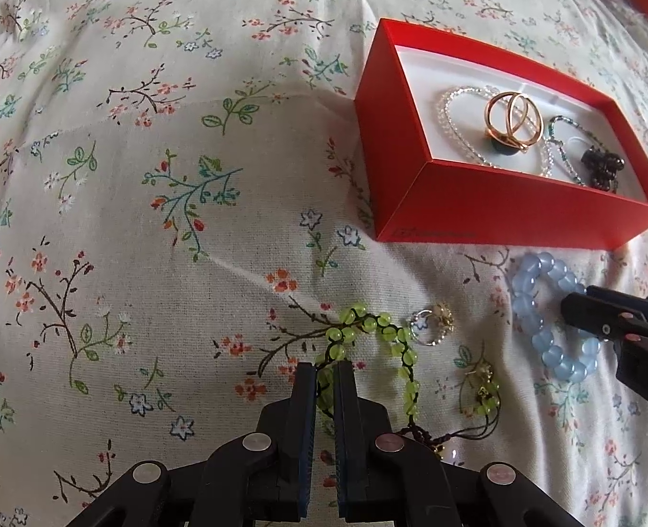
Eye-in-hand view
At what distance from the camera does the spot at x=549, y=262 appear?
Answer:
16.6 centimetres
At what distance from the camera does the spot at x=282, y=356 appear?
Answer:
13.0 centimetres
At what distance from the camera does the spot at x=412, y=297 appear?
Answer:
14.9 centimetres
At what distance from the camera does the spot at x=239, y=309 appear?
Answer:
13.4 centimetres
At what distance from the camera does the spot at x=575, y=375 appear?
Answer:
15.0 centimetres
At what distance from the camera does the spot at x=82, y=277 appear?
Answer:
12.9 centimetres
